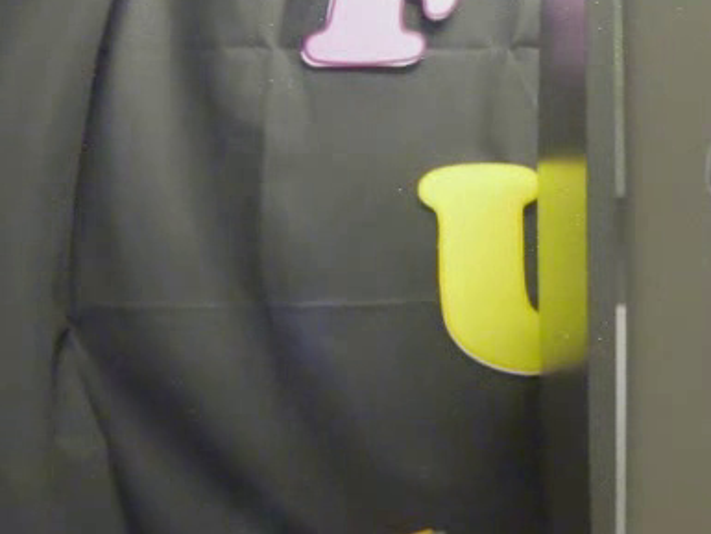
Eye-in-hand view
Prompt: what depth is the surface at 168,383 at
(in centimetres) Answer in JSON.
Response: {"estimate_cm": 76.1}

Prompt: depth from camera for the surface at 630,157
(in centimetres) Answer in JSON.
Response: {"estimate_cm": 27.0}

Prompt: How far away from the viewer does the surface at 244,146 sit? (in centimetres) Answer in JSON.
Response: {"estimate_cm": 78.7}

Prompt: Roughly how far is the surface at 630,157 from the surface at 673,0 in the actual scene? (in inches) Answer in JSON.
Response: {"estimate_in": 3.7}

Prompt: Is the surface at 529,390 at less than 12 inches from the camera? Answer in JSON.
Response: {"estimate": false}

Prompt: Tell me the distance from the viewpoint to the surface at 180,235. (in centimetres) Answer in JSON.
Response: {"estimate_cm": 77.6}

